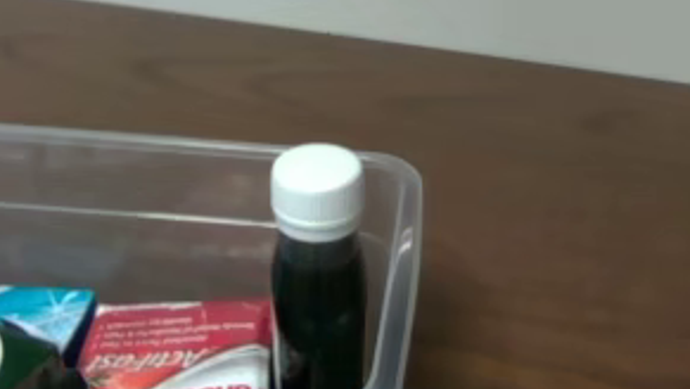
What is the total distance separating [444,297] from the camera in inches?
14.47

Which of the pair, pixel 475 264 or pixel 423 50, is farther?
pixel 423 50

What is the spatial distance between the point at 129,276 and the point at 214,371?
2.89 inches

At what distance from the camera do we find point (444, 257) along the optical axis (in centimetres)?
39.4

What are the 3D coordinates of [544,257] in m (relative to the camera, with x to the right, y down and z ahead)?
(0.104, 0.033, 0.391)

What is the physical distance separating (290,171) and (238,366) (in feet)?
0.251

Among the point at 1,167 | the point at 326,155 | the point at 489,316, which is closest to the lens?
the point at 326,155

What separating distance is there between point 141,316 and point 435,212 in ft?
0.576

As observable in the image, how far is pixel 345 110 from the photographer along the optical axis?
526mm

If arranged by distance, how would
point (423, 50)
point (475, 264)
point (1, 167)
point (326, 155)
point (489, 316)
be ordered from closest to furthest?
1. point (326, 155)
2. point (1, 167)
3. point (489, 316)
4. point (475, 264)
5. point (423, 50)

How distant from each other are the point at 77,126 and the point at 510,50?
1.038 feet

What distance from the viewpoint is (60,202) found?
323 millimetres

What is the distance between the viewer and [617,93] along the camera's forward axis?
1.802ft

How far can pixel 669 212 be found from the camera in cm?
42.2

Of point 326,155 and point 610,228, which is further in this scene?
point 610,228

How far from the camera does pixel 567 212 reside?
42.4 cm

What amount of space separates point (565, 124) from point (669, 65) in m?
0.124

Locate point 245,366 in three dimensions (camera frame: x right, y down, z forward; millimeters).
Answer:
(-33, 60, 282)

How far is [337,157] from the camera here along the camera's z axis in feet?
0.841

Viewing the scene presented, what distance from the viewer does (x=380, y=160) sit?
275 mm

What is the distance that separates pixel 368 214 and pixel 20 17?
48.9cm

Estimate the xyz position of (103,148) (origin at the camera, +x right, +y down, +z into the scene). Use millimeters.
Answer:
(-88, -18, 305)
